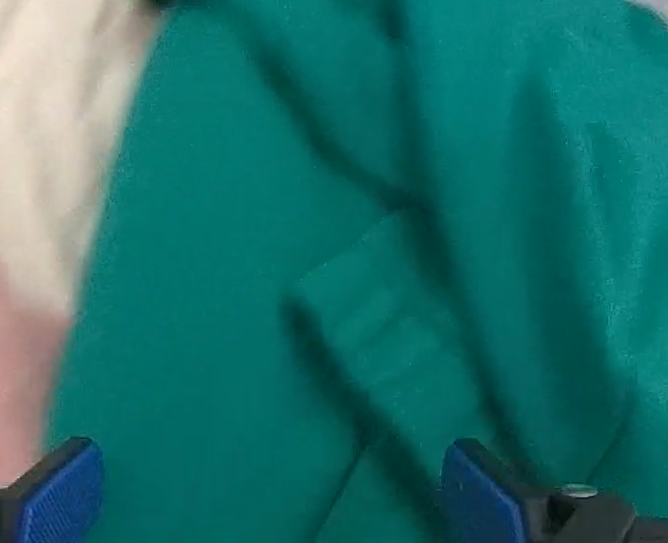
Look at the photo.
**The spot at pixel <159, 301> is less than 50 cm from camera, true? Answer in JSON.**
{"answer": true}

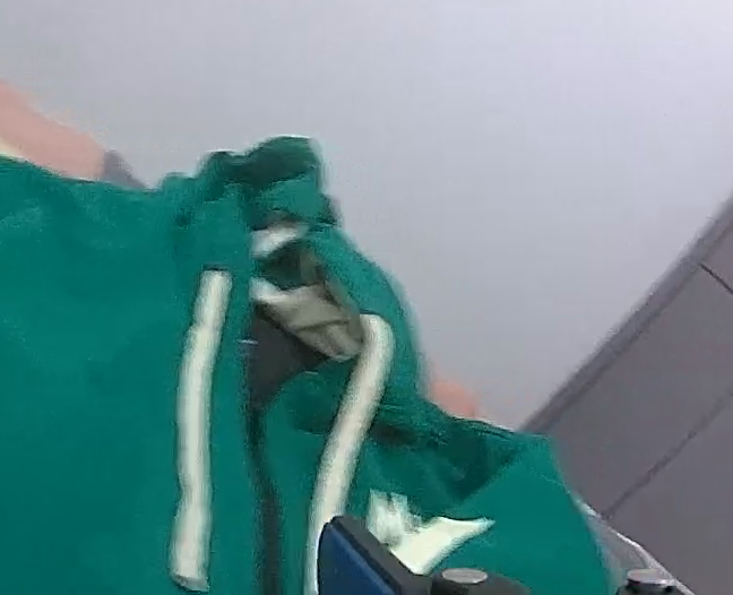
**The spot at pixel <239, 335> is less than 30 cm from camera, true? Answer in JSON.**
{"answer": false}

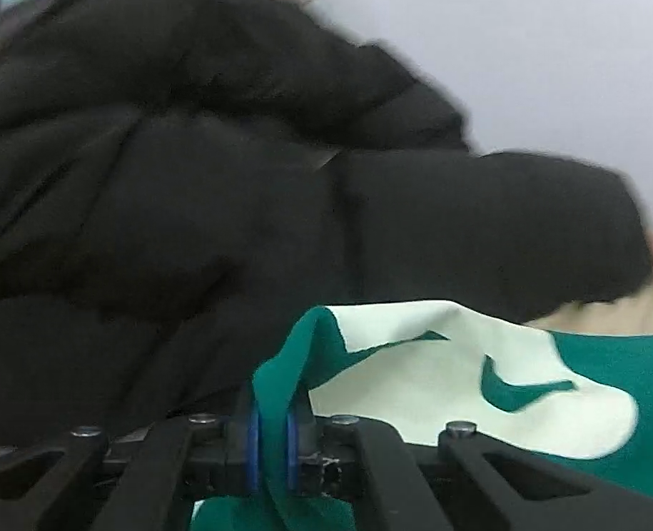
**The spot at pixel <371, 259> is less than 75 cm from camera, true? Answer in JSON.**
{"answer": true}

